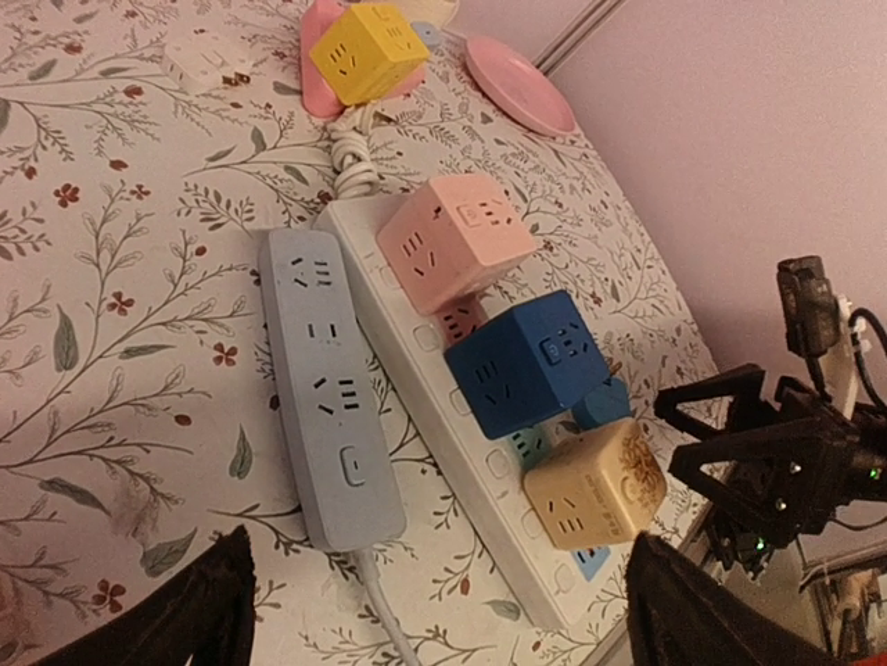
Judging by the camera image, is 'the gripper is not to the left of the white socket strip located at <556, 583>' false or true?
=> False
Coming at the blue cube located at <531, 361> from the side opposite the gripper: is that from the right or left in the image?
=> Right
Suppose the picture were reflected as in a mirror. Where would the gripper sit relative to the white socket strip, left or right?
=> Right
